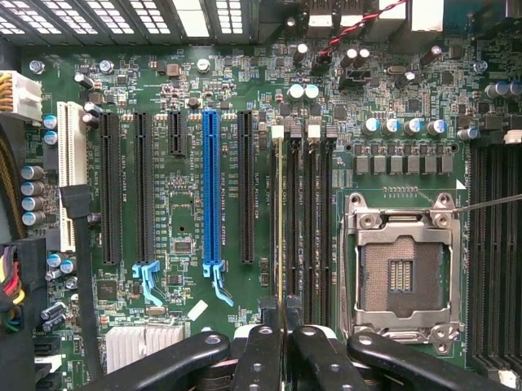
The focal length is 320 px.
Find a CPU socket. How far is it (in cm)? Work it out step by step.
Position in the image: (406, 252)
Edge pixels: (347, 274), (459, 274)
Size in pixels = 459 - 347 = 112 px
Real size ≈ 7.1 cm
Depth = focal length × real size / size in pixels = 320 × 7.1 / 112 = 20.3 cm
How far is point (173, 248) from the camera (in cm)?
19.8
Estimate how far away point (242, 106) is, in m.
0.196
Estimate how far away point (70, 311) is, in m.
0.198
